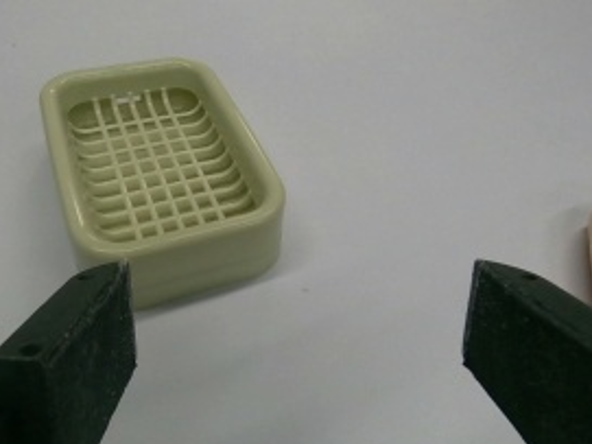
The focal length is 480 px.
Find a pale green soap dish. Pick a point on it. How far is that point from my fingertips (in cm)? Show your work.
Where the fingertips would meet: pixel (291, 294), depth ≈ 11.4 cm
Pale green soap dish: pixel (171, 189), depth ≈ 20.9 cm
Ahead = object depth - fingertip depth = 20.9 - 11.4 = 9.5 cm
Right of the fingertips ≈ -4.5 cm
Down from the fingertips ≈ -4.0 cm
Total distance = √(ahead² + right² + down²) = √(9.5² + (-4.5)² + (-4.0)²) = 11.2 cm
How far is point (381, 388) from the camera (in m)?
0.176
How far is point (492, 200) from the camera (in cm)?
24.3
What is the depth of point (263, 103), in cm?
28.0
